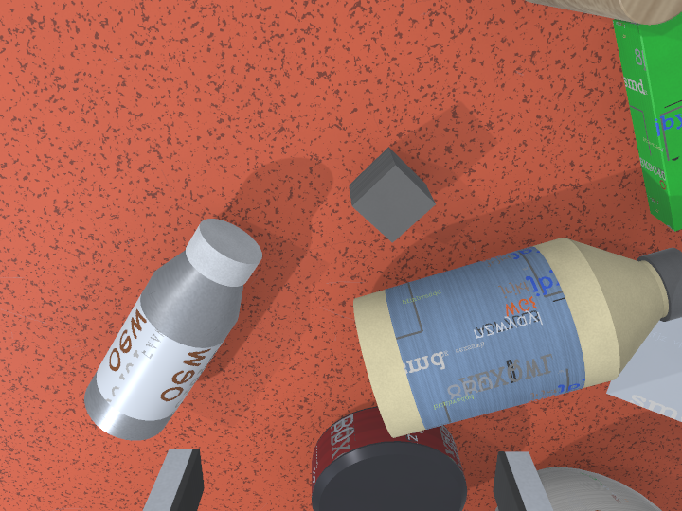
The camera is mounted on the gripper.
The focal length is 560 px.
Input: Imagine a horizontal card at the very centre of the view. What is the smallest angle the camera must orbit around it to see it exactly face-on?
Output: 28 deg
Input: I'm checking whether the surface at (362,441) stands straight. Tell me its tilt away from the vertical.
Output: 1 deg
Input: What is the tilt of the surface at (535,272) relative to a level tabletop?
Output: 74 deg
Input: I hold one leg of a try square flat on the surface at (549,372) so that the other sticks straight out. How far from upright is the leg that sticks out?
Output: 1 deg
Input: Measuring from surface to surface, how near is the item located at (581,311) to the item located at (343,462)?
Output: 2.0 centimeters
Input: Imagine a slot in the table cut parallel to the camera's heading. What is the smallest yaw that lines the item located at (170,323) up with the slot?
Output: 38 deg
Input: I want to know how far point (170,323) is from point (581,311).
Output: 16.6 centimeters
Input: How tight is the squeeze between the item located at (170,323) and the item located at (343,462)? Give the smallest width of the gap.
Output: 8.2 centimeters
